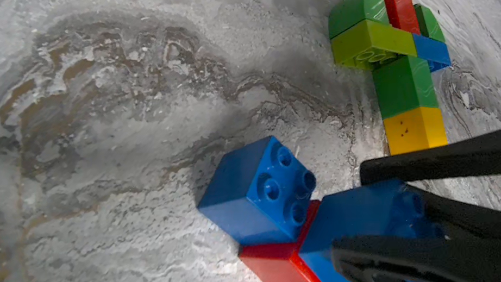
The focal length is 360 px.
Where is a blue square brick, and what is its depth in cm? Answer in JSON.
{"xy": [260, 189], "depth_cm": 14.7}
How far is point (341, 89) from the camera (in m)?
0.27
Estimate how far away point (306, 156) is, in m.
0.23
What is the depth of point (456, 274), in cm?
10.0
